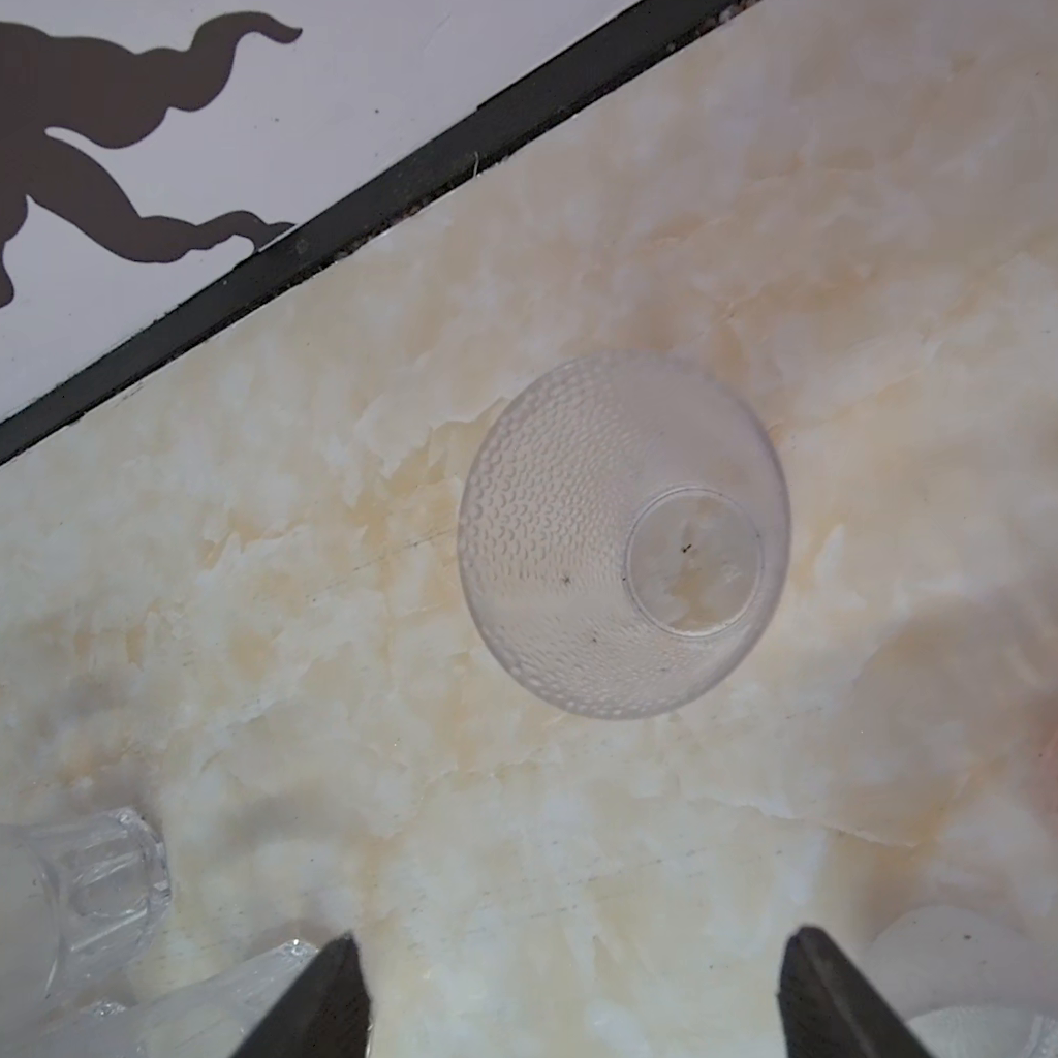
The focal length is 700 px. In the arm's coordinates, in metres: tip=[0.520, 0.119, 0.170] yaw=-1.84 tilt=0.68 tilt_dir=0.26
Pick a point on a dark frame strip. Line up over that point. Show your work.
Dark frame strip: pixel (583, 85)
Going straight down, the gripper lands at: (739, 779)
Gap right in the image ≈ -0.053 m
Gap up in the image ≈ 0.253 m
Image right, in the arm's axes = (cos(yaw), sin(yaw)) = (cos(-1.84), sin(-1.84)) = (-0.266, -0.964)
Image up, in the arm's axes = (-sin(yaw), cos(yaw)) = (0.964, -0.266)
Move = gap right × image right + gap up × image up = -0.053 × (-0.266, -0.964) + 0.253 × (0.964, -0.266) = (0.258, -0.016) m
Goal = tip + move = (0.520, 0.119) + (0.258, -0.016) = (0.778, 0.103) m
Distance to move = √(0.258² + (-0.016)²) = 0.258 m
Lined up to begin with (within 0.02 m)? 0.258 ≥ 0.02, so no
